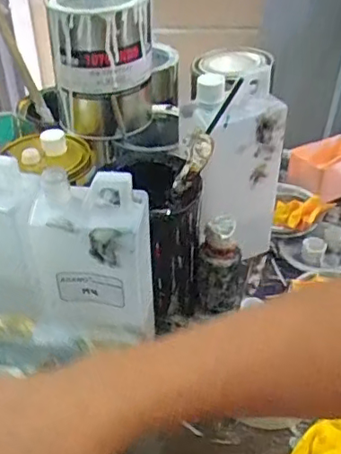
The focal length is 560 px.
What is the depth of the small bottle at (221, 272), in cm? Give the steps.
Endpoints: (219, 216), (217, 314)
Actual span ~ 10.3 cm
Span in the image = sqrt((219 - 217)**2 + (314 - 216)**2) = 98 px
Distance = focal length * actual span / span in the image = 560 * 10.3 / 98 = 58.9 cm
